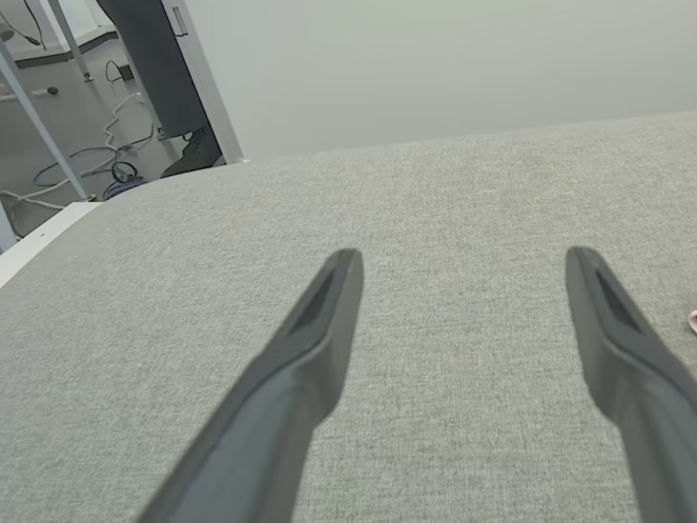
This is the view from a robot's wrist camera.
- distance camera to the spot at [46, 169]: 171 centimetres.
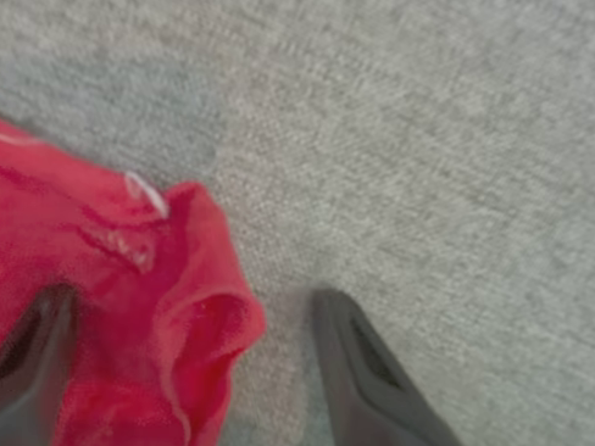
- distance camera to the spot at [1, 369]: 7 centimetres.
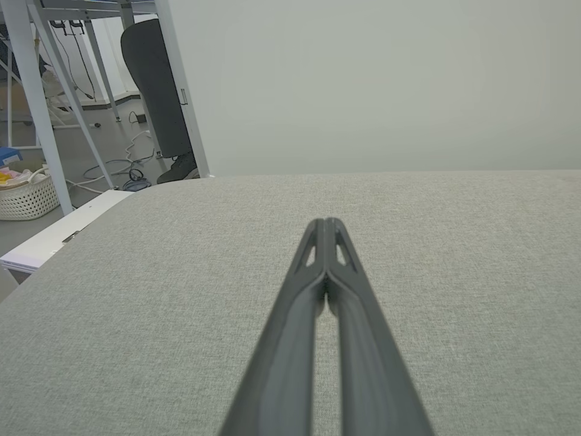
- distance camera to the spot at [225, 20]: 58 centimetres.
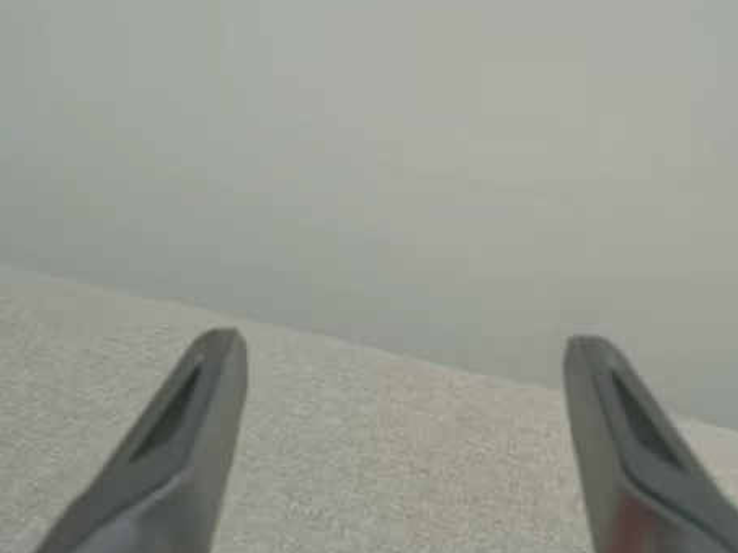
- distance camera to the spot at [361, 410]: 40 centimetres.
